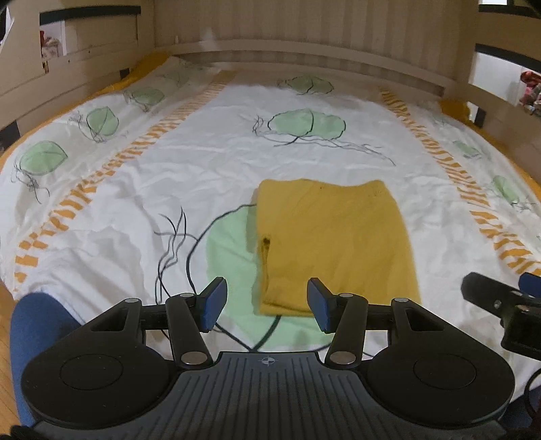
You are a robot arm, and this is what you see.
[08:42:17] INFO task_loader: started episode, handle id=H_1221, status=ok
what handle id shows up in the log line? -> the handle id in the log is H_1221.
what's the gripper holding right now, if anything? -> nothing, it's empty
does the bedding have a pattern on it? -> yes, it does
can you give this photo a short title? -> folded cloth on a leaf-print bed
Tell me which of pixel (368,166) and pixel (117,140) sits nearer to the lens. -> pixel (368,166)
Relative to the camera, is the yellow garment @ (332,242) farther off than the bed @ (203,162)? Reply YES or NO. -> NO
